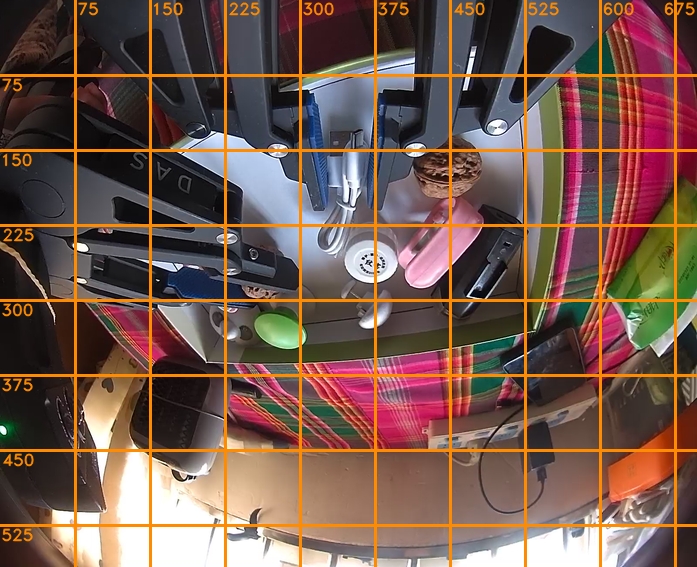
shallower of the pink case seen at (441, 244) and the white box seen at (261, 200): the pink case
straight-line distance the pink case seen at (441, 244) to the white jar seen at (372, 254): 3.4cm
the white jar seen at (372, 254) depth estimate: 13.0cm
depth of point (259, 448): 37.5cm
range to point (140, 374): 36.9cm
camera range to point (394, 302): 17.0cm
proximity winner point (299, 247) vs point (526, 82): point (526, 82)
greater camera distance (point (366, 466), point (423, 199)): point (366, 466)
